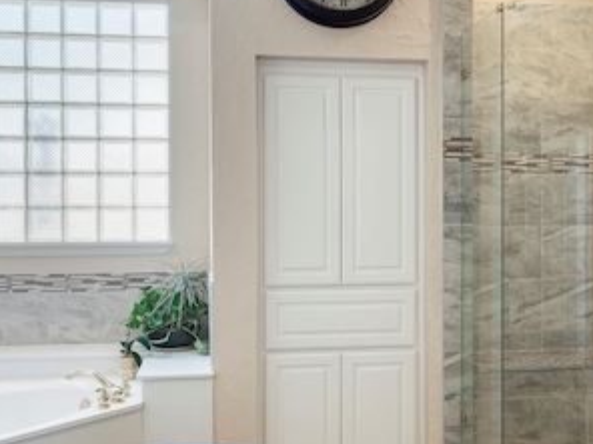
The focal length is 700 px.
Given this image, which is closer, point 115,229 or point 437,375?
point 437,375

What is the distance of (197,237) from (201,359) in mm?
810

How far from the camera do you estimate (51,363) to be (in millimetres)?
3307

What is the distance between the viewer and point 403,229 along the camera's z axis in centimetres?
310

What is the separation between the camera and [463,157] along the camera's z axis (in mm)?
3094

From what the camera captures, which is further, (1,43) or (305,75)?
(1,43)

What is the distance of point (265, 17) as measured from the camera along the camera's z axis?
9.96 feet

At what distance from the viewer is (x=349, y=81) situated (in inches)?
122

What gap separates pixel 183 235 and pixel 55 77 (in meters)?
1.05

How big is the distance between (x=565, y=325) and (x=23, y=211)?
2.68 m

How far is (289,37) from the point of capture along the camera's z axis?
305 centimetres

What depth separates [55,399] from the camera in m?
3.09

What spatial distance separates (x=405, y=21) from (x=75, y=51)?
1749 millimetres

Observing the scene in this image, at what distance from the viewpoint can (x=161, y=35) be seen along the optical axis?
12.5 feet

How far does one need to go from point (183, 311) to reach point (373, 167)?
44.3 inches

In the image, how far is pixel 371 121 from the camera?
10.2ft

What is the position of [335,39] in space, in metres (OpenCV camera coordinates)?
(0.17, -0.78, 3.07)

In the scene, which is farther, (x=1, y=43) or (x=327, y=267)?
(x=1, y=43)

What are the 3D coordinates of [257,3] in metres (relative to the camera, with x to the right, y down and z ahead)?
(-0.17, -0.93, 3.03)

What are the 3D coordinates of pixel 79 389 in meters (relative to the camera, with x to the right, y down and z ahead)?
(-0.98, 0.76, 3.12)

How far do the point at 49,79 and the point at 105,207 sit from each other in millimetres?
721
